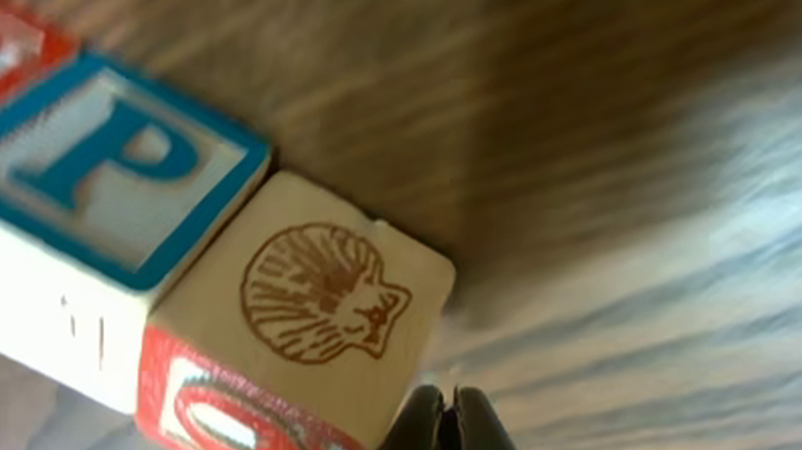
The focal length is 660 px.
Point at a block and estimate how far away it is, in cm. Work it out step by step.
Position in the image: (290, 327)
Endpoints: (180, 283), (399, 401)
Size in pixels = sqrt((399 - 180)^2 + (401 - 283)^2) = 249 px
Physical size: about 3.0 cm
Distance = focal length * physical size / size in pixels = 660 * 3.0 / 249 = 8.0 cm
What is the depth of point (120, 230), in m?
0.078
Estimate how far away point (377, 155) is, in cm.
8.8
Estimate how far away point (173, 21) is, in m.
0.084
